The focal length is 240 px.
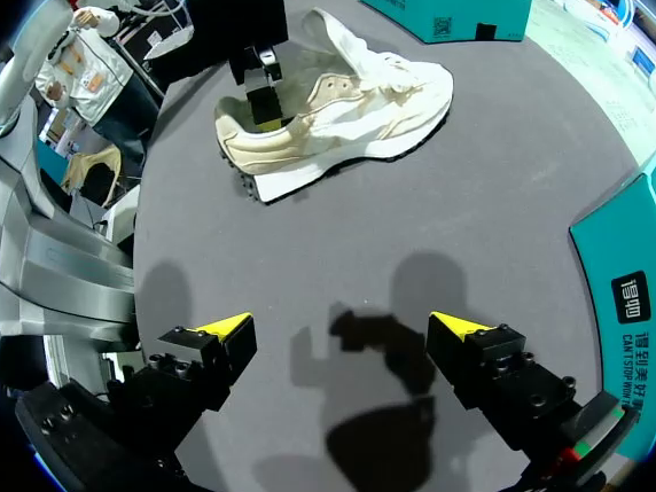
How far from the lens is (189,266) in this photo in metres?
0.28

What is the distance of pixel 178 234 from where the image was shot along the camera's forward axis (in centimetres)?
30.6

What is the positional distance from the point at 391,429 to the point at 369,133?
29.7cm

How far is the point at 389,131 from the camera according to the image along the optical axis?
22.4cm

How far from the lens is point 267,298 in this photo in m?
0.25

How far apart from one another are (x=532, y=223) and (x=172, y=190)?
509mm

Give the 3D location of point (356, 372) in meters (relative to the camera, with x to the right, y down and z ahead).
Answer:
(0.025, 0.121, 0.209)

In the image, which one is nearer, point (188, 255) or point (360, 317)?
point (360, 317)

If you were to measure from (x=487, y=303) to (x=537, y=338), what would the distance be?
0.08 m

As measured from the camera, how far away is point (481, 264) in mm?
207

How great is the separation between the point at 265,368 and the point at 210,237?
173 mm

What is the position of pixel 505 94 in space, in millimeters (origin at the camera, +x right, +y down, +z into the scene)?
(275, -233, 247)

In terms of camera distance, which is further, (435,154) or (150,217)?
(150,217)

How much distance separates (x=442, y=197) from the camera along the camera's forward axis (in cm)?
23.5

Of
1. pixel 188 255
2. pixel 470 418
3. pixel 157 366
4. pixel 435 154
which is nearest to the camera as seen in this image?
pixel 157 366

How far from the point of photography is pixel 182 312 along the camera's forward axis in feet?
0.89

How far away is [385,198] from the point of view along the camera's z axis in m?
0.25
